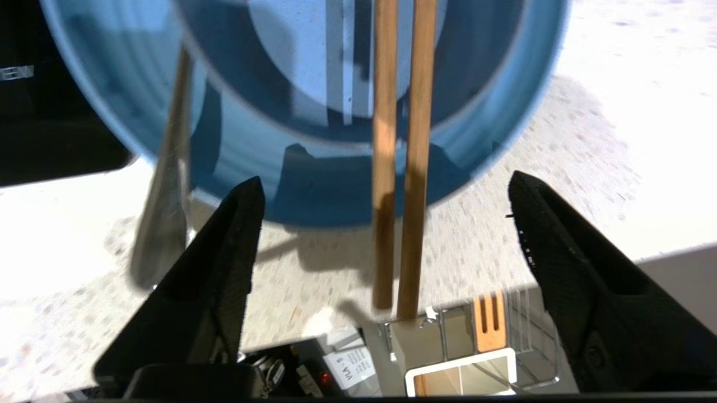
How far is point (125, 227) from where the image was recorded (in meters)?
0.174

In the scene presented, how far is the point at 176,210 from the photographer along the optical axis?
14.1cm

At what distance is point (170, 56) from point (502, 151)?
154 millimetres

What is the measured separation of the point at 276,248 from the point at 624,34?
0.223m

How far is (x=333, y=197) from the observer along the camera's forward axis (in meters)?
0.171

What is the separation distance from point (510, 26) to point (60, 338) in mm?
257

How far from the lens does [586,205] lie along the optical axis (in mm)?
207

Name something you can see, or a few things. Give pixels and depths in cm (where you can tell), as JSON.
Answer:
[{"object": "plate", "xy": [313, 185], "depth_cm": 17.3}, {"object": "chopsticks", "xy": [417, 169]}]

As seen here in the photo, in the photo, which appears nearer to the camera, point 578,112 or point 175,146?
point 175,146

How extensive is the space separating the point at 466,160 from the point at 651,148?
0.126m

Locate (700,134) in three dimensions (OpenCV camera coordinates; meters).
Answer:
(0.203, -0.043, 0.211)

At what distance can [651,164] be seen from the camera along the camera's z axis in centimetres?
20.9

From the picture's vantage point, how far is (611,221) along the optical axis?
210 mm

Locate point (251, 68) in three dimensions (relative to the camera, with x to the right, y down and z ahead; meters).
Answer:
(-0.046, -0.061, 0.159)

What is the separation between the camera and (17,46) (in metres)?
0.158

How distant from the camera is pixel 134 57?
152 mm
